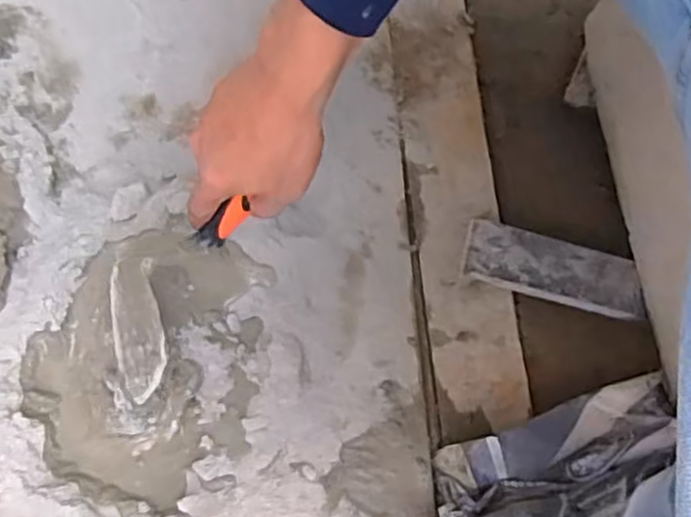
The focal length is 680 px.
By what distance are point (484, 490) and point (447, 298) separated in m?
0.167

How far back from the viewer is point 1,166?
0.621 meters

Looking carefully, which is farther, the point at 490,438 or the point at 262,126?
the point at 490,438

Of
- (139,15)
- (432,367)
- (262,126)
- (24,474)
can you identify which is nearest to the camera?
(262,126)

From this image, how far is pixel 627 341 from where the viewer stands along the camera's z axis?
23.86 inches

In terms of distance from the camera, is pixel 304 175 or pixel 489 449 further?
pixel 489 449

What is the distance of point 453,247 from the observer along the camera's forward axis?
25.02 inches

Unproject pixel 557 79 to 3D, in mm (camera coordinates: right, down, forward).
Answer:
(214, -181, 689)

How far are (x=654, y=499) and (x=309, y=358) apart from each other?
302 mm

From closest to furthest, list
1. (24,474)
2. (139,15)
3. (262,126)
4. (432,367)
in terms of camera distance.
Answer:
(262,126)
(24,474)
(432,367)
(139,15)

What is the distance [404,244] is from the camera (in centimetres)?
63.0

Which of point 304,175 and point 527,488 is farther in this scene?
point 527,488

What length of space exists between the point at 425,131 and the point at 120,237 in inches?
11.99

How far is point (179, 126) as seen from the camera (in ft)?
2.188

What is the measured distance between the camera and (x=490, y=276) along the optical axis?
23.77 inches

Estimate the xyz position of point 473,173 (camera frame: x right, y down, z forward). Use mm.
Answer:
(123, -82, 657)

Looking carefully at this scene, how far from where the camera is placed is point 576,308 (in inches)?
24.14

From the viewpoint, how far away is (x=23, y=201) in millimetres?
613

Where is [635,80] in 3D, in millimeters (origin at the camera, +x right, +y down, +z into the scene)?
(241, -148, 567)

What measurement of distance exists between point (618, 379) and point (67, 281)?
0.487m

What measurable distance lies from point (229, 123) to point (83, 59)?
1.182 ft

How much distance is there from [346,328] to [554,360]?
18.6 cm

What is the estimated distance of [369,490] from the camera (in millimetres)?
563
